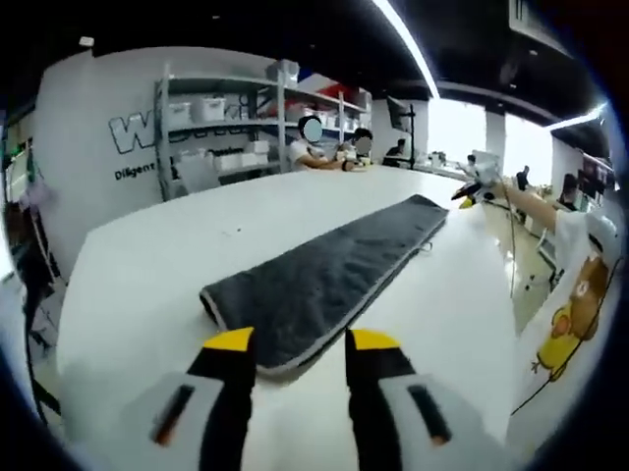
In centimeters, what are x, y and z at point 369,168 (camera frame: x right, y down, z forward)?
(51.7, -61.9, 175.1)

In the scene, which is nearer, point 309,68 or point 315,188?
point 315,188

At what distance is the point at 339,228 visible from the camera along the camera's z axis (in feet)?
1.402

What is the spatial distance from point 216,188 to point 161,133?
5.564 ft

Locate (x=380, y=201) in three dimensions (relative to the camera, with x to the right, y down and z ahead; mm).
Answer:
(252, -128, 719)

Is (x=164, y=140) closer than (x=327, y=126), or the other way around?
(x=164, y=140)

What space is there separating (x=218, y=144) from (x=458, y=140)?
6036mm

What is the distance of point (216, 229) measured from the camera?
0.499m

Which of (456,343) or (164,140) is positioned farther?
(164,140)

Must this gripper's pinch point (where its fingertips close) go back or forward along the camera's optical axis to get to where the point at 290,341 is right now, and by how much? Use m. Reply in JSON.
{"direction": "forward", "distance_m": 0.062}

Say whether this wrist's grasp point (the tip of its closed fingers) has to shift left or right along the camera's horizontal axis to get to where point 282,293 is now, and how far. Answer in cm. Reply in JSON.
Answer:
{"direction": "left", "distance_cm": 3.4}

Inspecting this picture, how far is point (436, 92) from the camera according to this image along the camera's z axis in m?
3.550

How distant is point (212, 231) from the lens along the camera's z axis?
1.590 ft

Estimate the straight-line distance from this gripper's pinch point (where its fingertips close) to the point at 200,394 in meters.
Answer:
0.083

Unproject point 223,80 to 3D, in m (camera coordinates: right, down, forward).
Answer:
(-0.994, -1.756, 1.675)

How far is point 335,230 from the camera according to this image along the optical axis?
41.9 cm

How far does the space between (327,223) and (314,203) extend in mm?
175

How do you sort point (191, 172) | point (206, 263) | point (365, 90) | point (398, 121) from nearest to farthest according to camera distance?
point (206, 263)
point (191, 172)
point (398, 121)
point (365, 90)

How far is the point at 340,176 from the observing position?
1.247 meters

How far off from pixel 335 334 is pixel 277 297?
8.2cm

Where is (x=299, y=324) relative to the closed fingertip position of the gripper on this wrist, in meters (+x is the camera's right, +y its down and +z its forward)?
(-0.011, 0.044, 0.084)

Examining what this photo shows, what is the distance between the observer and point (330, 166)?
153.6cm

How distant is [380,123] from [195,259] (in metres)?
6.436

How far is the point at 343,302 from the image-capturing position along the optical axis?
0.244m

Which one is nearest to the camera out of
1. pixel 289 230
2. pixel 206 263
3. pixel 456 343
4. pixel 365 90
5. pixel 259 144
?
pixel 456 343

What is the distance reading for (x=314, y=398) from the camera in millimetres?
146

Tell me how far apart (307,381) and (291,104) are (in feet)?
13.105
